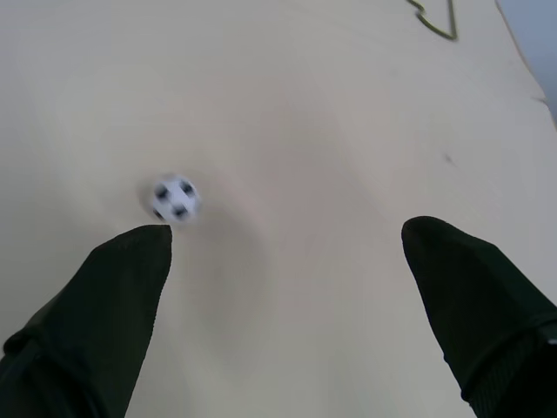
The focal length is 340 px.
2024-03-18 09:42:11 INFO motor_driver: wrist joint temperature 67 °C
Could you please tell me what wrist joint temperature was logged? 67 °C
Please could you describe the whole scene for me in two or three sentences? A small white ball with black patches rests on a pale, plain surface. Two dark gripper fingers reach in from the lower left and lower right. Part of a thin greenish outline shows near the top right, and a bluish-grey area lies beyond the surface's edge in the corner.
camera to the ball at (175, 199) distance pls 15.5cm
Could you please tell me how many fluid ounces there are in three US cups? Three US cups contain 24 US fluid ounces.
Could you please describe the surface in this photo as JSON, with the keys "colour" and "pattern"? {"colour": "off-white", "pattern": "plain"}
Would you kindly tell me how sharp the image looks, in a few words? Rather soft and slightly blurry.
